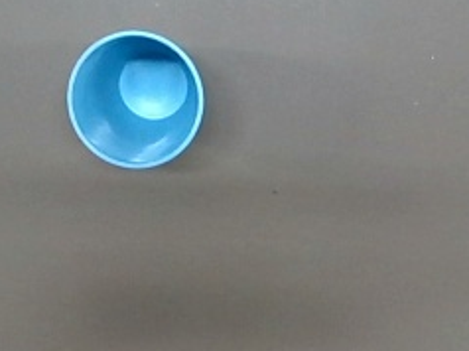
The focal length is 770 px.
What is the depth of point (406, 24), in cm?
54.0
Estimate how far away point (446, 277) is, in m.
0.593
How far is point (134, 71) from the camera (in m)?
0.548
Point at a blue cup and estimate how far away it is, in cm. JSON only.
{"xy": [136, 89], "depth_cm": 55.2}
